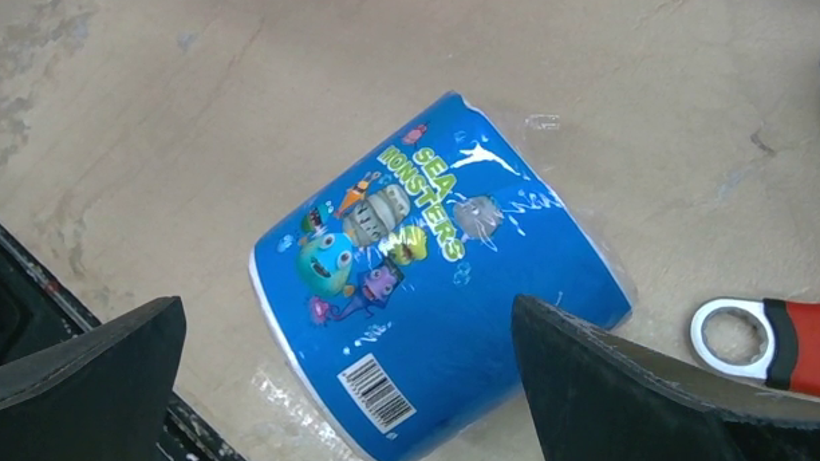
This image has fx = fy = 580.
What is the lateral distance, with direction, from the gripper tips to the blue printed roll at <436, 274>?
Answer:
right: 0.029 metres
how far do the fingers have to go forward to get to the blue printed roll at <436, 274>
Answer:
0.026 metres
